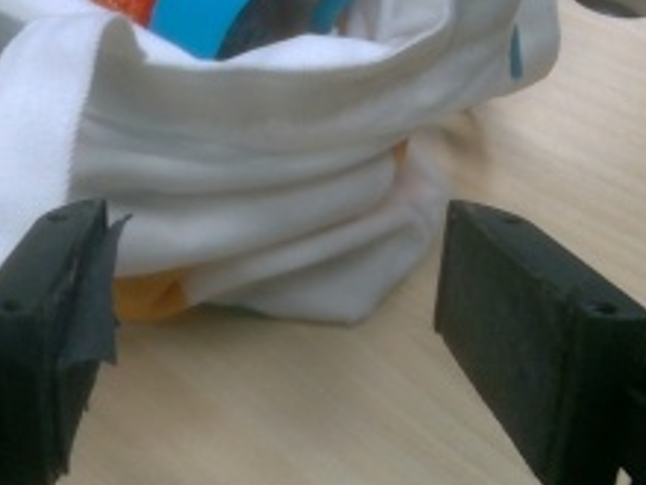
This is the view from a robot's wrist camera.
(1) i need the depth for the spot at [39, 324]
Measure in cm. Use a full sentence.
Solution: The spot at [39, 324] is at a depth of 6.4 centimeters.
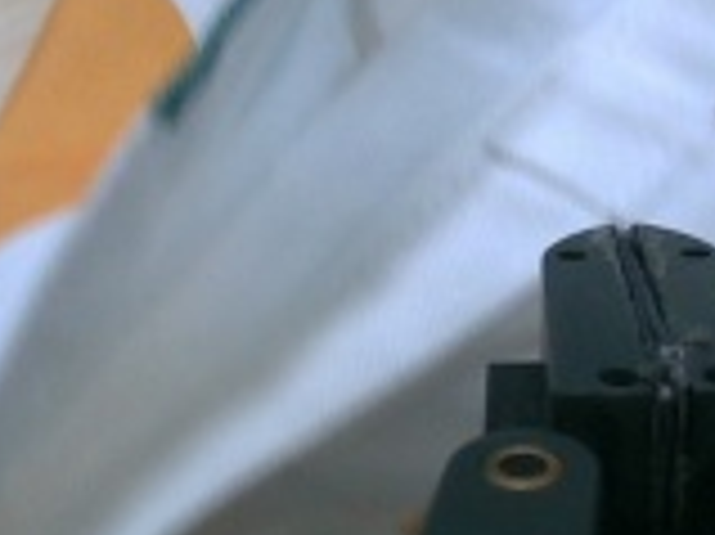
(2) i need the depth for the spot at [510, 519]
Measure in cm. Use a full sentence.
Solution: The spot at [510, 519] is at a depth of 6.5 centimeters.
